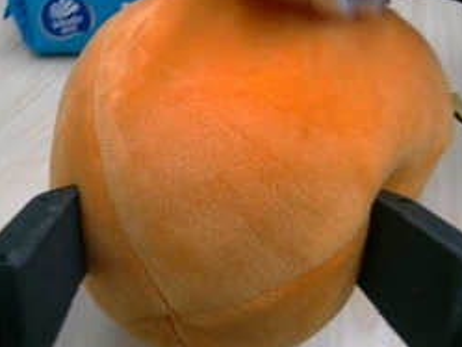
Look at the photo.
the orange plush toy, width
Give it in millimetres. A rough figure will do. Answer: 72 millimetres
